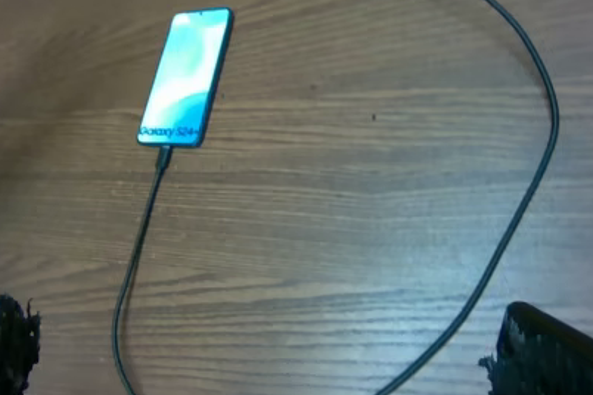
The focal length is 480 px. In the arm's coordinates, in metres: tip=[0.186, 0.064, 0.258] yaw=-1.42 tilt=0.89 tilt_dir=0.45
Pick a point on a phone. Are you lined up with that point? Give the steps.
Phone: pixel (176, 114)
Spot straight below the gripper: (407, 347)
Error right in the picture ~ -0.201 m
Error up in the picture ~ 0.216 m
Picture right, in the arm's axes = (cos(yaw), sin(yaw)) = (cos(-1.42), sin(-1.42)) = (0.150, -0.989)
Picture up, in the arm's axes = (-sin(yaw), cos(yaw)) = (0.989, 0.150)
Move = error right * picture right + error up * picture up = -0.201 * (0.150, -0.989) + 0.216 * (0.989, 0.150) = (0.183, 0.231) m
Target = tip + move = (0.186, 0.064) + (0.183, 0.231) = (0.369, 0.295) m
Length of the move = sqrt(0.183**2 + 0.231**2) = 0.295 m
Lined up (within 0.02 m)? 0.295 >= 0.02, so no
